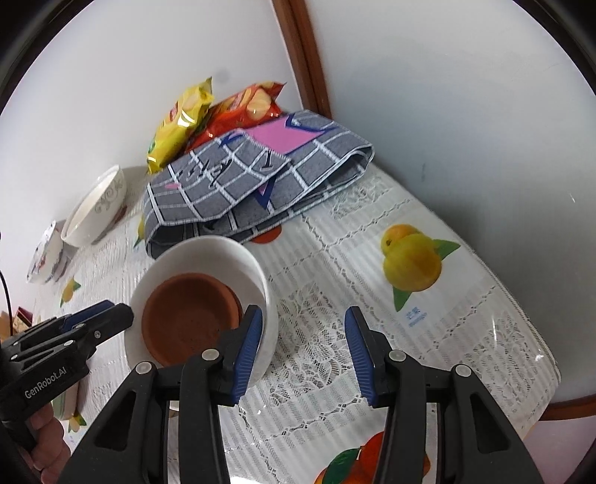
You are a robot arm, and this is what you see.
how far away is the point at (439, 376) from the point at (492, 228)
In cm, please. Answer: 30.4 centimetres
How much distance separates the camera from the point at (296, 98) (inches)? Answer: 18.9 inches
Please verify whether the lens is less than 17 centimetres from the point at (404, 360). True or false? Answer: True
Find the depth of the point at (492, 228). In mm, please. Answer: 249 millimetres
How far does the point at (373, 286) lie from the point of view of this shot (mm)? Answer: 173 millimetres
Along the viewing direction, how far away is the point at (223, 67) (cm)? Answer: 34.7 centimetres
